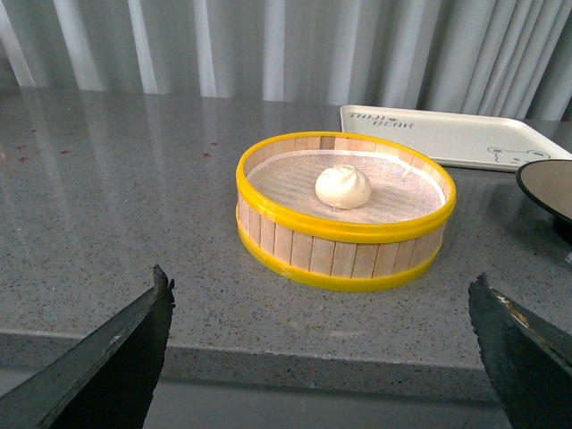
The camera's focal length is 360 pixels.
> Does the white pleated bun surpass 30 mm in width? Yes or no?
yes
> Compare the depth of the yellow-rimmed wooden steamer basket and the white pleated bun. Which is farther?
the white pleated bun
